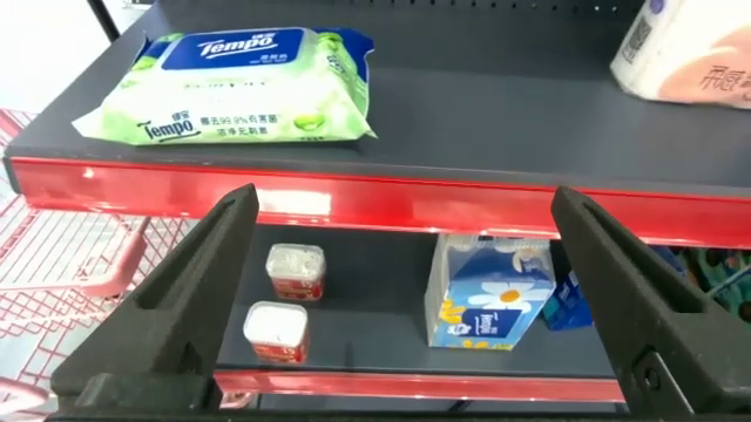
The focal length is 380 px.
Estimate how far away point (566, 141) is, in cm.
30.9
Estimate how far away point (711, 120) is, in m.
0.340
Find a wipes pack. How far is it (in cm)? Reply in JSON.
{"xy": [251, 86], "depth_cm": 25.6}
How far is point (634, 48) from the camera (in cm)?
35.0
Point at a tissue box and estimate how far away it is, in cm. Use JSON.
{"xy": [491, 283], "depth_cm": 47.8}
